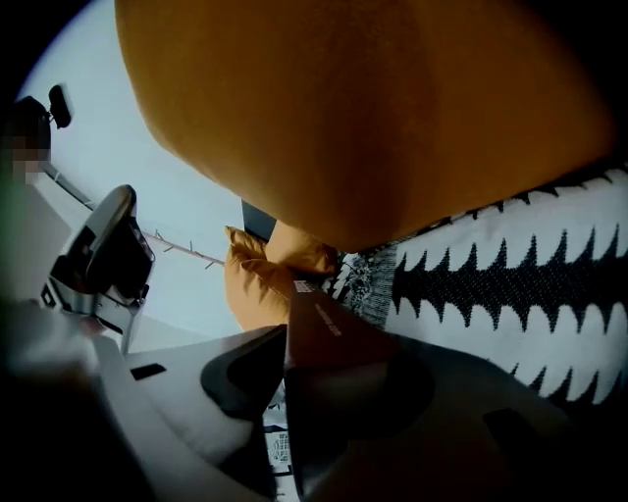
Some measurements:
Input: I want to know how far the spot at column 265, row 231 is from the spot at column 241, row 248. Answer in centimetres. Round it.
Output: 13
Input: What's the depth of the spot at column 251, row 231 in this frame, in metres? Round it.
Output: 0.67
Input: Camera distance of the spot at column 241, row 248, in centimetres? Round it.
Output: 61
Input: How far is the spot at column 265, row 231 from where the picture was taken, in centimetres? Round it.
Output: 62
